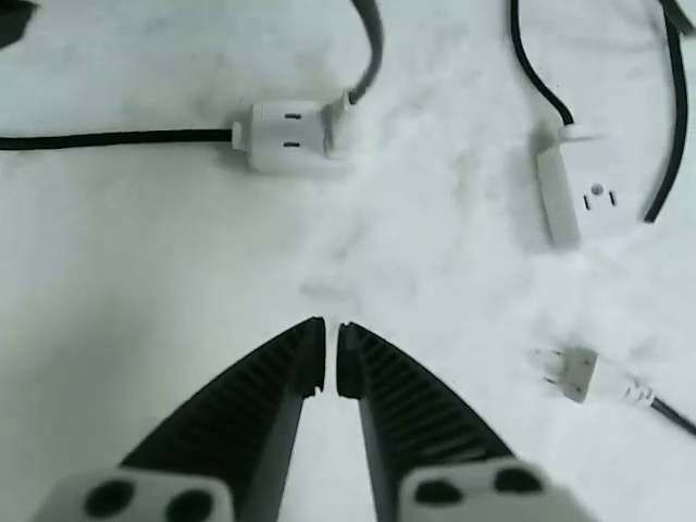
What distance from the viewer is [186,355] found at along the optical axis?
20.9 centimetres

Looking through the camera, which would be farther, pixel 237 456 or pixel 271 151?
pixel 271 151

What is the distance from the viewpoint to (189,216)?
0.212 metres

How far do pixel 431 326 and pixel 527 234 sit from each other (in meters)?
0.061

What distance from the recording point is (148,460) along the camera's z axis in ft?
0.265

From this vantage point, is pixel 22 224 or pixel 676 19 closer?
pixel 22 224

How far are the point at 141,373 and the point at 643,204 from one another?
236mm

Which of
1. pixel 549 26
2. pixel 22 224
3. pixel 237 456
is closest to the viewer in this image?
pixel 237 456

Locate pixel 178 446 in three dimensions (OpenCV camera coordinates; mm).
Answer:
(-28, 33, 85)

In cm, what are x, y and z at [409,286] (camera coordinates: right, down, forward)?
(3.0, 1.5, 21.9)

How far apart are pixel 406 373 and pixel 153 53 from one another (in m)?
0.181

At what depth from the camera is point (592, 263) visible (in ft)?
0.745

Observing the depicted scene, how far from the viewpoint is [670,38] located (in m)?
0.236

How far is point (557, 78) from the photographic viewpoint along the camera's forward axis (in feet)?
0.755

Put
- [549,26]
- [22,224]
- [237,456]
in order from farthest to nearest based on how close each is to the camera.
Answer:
[549,26] > [22,224] > [237,456]

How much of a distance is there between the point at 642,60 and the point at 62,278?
0.914 feet

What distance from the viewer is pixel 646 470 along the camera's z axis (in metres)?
0.224

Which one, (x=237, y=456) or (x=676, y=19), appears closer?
(x=237, y=456)

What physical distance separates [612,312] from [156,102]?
8.80 inches

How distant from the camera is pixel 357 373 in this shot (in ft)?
0.390

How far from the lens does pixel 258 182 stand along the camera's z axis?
0.216 meters

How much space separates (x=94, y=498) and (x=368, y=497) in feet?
0.542

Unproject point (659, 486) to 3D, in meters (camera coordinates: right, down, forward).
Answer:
(0.144, 0.106, 0.224)
